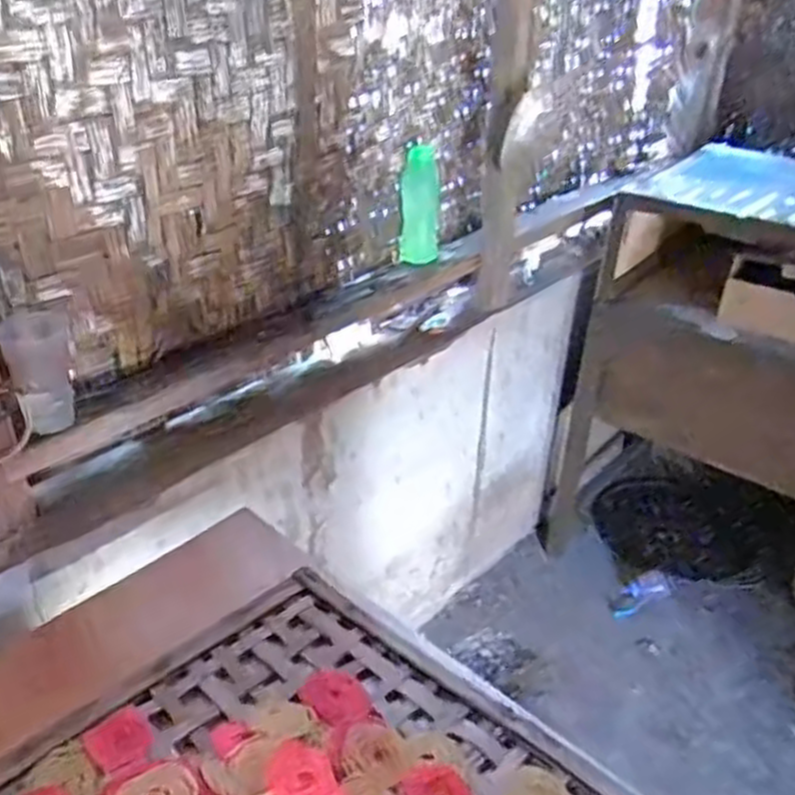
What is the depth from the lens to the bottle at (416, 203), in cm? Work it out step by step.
Edge pixels: (419, 141), (418, 265)
True span parallel to the image plane ≈ 22.4 cm
Span in the image = sqrt((419 - 418)^2 + (265 - 141)^2) = 124 px
Focal length ≈ 780 px
Depth = focal length * true span / span in the image = 780 * 22.4 / 124 = 140.9 cm
